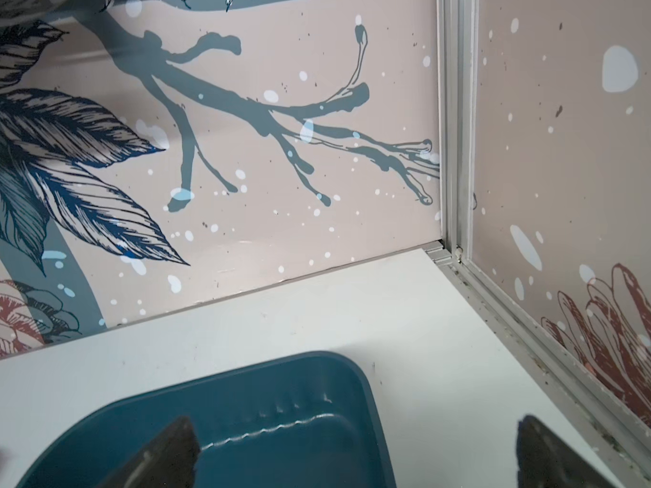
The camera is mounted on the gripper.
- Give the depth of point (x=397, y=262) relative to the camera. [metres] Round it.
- 0.48 m
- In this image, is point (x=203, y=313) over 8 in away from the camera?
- yes
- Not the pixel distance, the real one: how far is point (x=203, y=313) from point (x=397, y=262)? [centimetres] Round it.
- 28 cm
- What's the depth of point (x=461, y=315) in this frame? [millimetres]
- 358 mm
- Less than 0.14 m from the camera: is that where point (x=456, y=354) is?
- no
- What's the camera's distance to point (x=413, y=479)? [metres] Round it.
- 0.23 m
